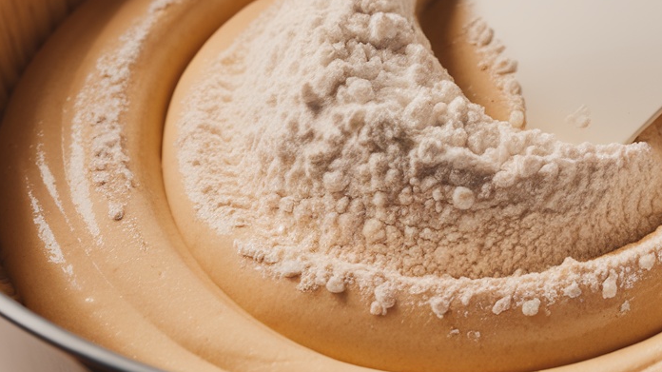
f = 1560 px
How far is the swirled batter at (x=328, y=276) located from the clump of flour at (x=396, y=152) in m?
0.026

Between the spot at (x=79, y=279) and the spot at (x=183, y=326), how far is it in m?
0.024

What distance separates the spot at (x=146, y=261) from the spot at (x=362, y=330) in m?
0.045

How far off is the swirled batter at (x=328, y=276) from whoever took this picture in m?
0.291

Guess how far the spot at (x=146, y=261) is from the lens. I need it in m.
0.300

what depth is the spot at (x=79, y=279) at
I need it in m.
0.297

Find the distance between the clump of flour at (x=396, y=152) and the camera. I need it in m.
0.292

